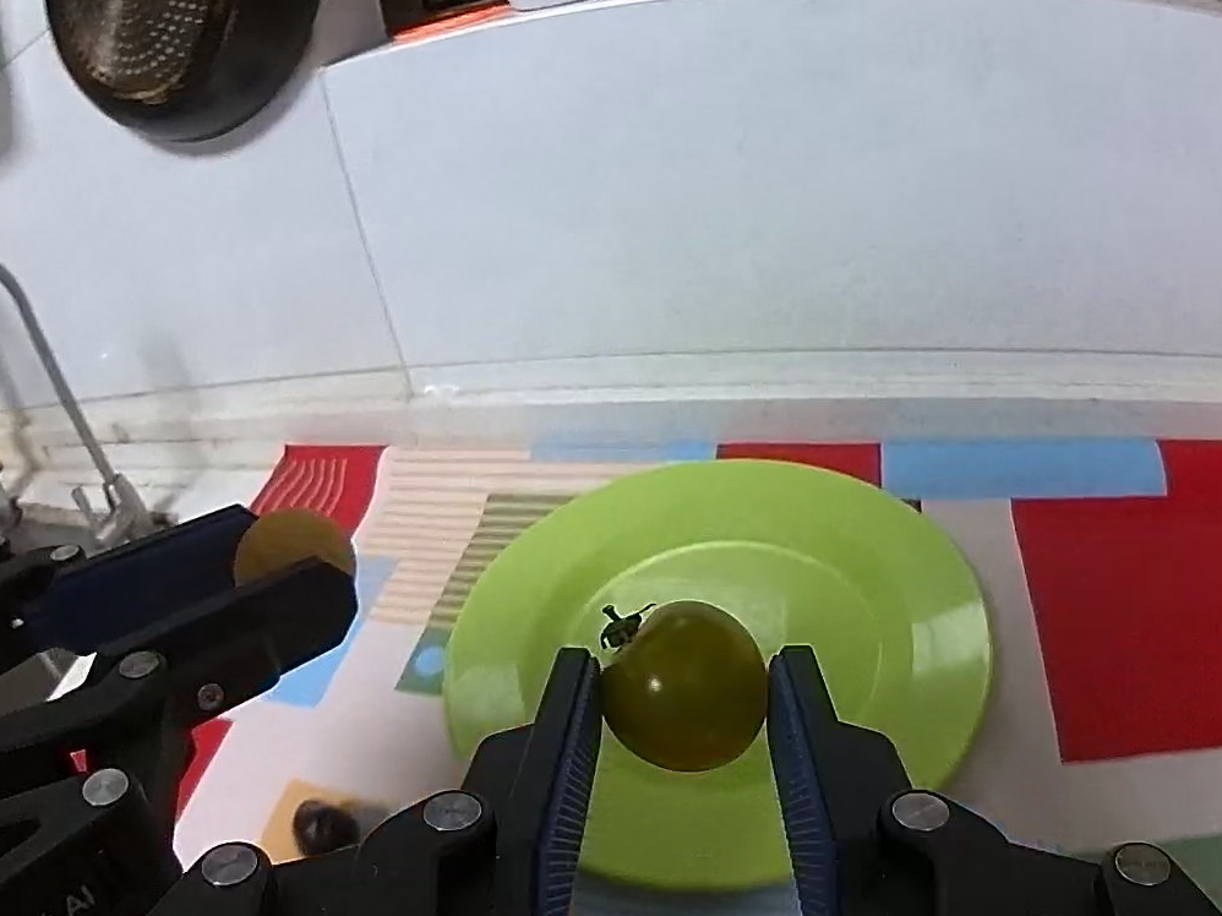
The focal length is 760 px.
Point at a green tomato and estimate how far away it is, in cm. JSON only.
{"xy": [686, 687], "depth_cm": 11.6}
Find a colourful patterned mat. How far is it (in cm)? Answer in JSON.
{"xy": [1212, 605], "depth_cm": 27.7}
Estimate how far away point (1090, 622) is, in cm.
28.6
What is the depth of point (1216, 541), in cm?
30.3
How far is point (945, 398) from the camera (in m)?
0.366
